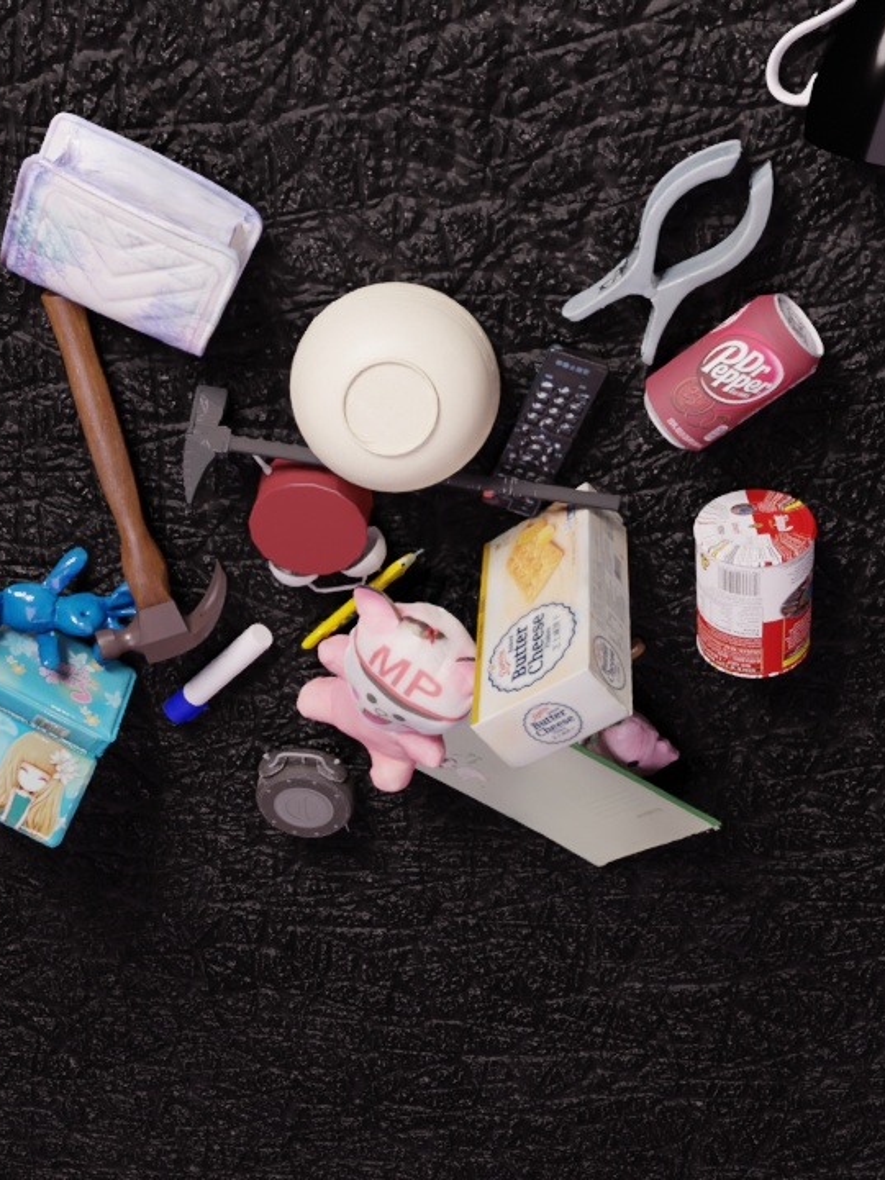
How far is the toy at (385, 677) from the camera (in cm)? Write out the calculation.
Edge pixels: (462, 623), (374, 787)
Real span: about 15.1 cm
Span in the image = sqrt((462 - 374)^2 + (787 - 623)^2) = 186 px
Focal length: about 1500 px
Depth = focal length * real span / span in the image = 1500 * 15.1 / 186 = 121.8 cm
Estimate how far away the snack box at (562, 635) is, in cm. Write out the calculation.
Edge pixels: (553, 504), (544, 757)
Real span: about 18.6 cm
Span in the image = sqrt((553 - 544)^2 + (757 - 504)^2) = 253 px
Depth = focal length * real span / span in the image = 1500 * 18.6 / 253 = 110.3 cm
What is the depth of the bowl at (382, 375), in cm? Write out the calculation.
Edge pixels: (289, 387), (500, 387)
Real span: about 14.7 cm
Span in the image = 500 - 289 = 211 px
Depth = focal length * real span / span in the image = 1500 * 14.7 / 211 = 104.5 cm
